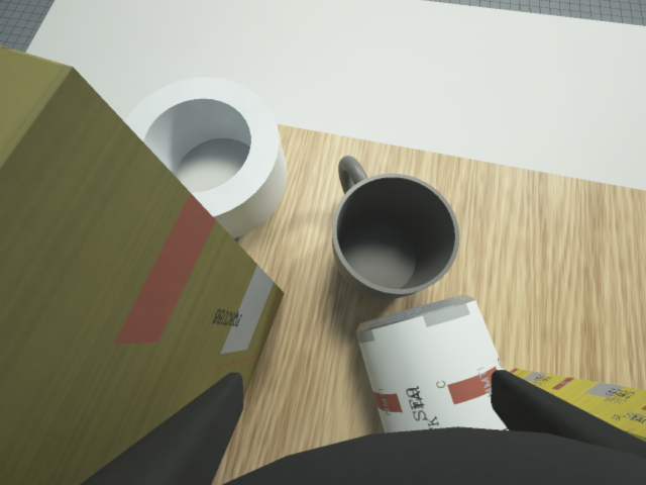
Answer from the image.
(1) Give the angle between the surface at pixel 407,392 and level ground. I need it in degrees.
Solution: 40°
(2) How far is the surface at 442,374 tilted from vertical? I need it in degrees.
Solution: 81°
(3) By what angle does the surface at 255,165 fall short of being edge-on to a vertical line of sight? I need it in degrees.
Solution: 90°
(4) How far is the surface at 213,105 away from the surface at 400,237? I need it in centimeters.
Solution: 17.5 cm
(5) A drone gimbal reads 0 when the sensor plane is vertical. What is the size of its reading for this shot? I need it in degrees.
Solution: 73°
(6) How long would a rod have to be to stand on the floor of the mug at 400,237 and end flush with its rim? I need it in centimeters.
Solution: 6.1 cm
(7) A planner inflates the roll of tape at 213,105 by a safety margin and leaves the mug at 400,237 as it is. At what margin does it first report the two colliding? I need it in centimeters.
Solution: 4.2 cm
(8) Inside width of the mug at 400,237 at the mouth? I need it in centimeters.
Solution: 6.9 cm
